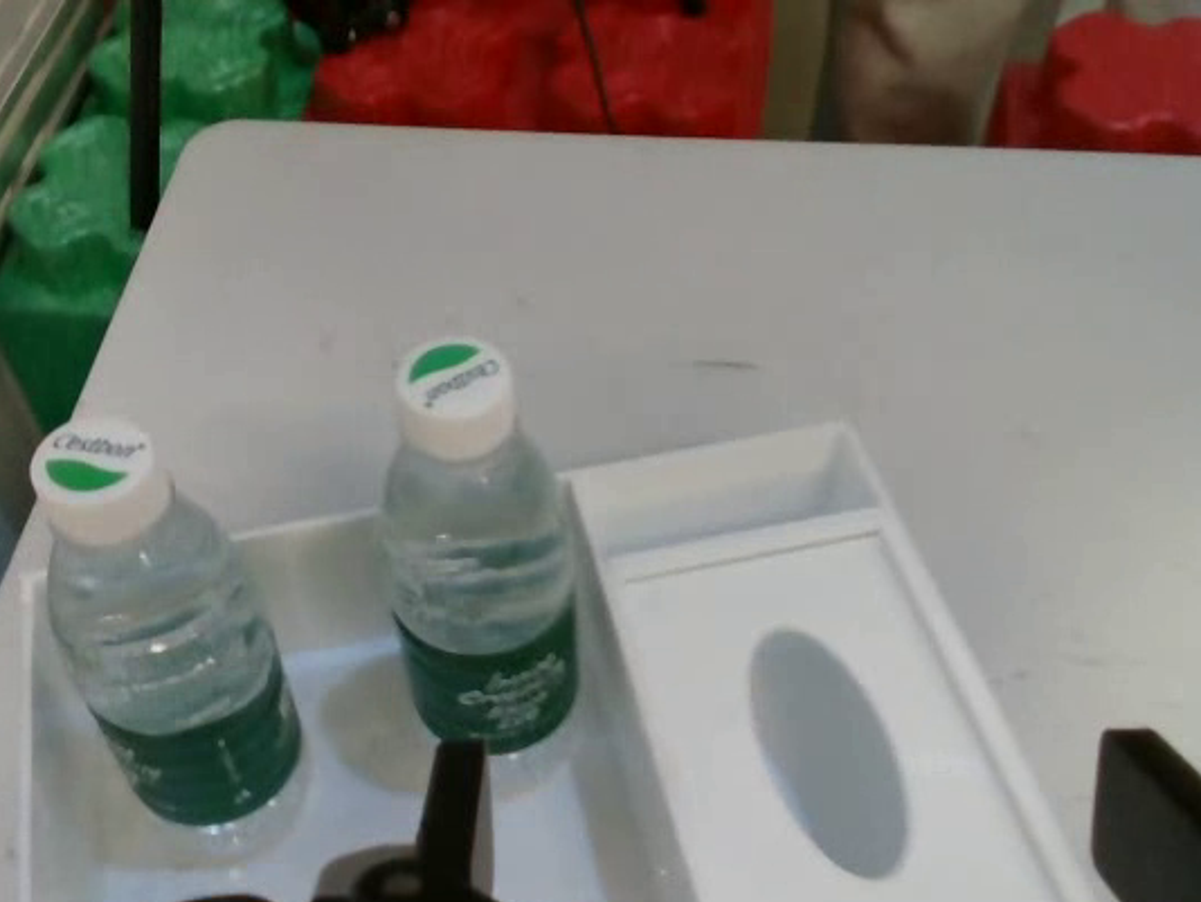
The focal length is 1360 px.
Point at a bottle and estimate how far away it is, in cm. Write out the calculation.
Location: (473, 511)
Edge pixels: (386, 563), (568, 529)
Span in the image = √((568 − 386)² + (563 − 529)²) = 185 px
True span ≈ 5.6 cm
Distance = focal length × true span / span in the image = 1360 × 5.6 / 185 = 41.2 cm
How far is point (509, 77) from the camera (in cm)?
87.0
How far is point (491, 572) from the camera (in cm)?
39.9
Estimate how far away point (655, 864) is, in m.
0.457
